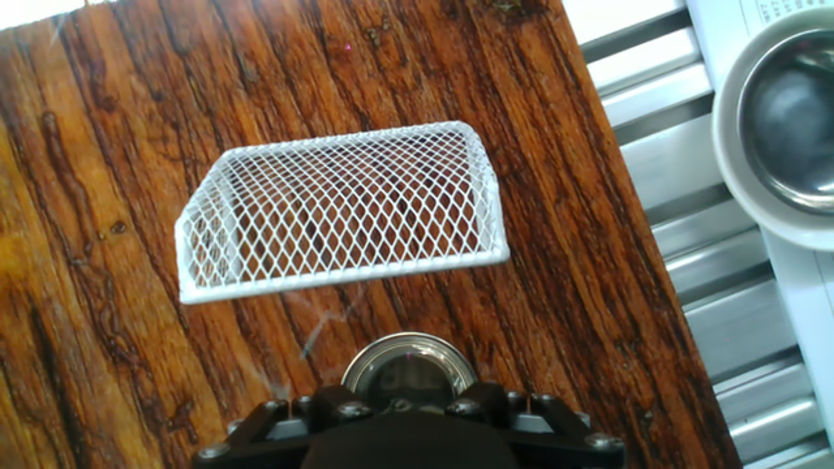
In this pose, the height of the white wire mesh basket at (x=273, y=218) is 0.06m.
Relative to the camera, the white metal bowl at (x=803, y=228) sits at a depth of 0.26m.
